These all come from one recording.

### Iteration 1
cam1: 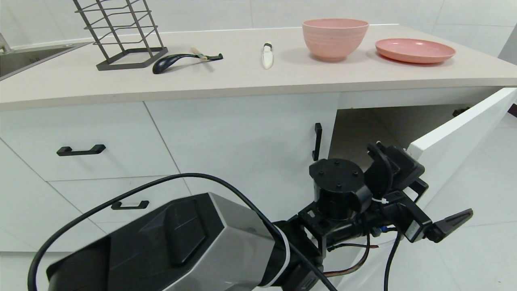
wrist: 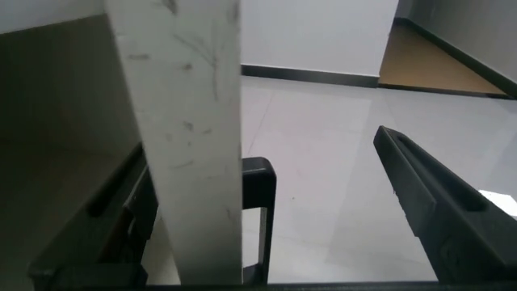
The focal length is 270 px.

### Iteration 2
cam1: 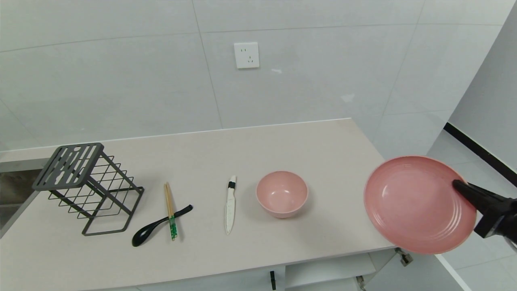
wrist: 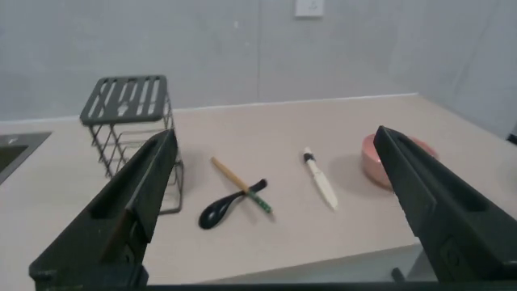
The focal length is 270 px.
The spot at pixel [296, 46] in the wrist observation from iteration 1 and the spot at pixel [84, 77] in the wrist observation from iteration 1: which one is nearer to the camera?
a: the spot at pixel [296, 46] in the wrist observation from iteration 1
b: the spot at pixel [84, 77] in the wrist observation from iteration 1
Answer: b
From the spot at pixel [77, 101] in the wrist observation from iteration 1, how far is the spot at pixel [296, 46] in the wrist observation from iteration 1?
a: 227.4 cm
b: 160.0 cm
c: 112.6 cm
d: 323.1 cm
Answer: c

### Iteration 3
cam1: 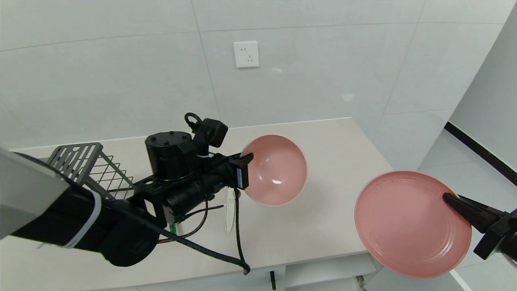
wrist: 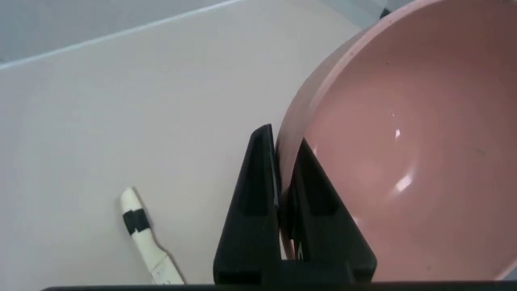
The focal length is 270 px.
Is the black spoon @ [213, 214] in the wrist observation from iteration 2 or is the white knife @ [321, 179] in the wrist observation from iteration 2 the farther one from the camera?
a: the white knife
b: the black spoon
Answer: a
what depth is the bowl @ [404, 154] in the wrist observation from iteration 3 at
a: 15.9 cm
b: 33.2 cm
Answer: a
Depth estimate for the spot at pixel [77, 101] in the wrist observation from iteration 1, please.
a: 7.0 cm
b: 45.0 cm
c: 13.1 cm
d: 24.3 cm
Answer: b
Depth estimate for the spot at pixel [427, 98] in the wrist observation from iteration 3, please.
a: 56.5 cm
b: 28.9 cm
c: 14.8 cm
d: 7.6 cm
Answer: c
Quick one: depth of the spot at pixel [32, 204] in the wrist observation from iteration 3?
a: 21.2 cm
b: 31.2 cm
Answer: b
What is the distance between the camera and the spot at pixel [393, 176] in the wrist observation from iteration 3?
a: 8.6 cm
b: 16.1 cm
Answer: b
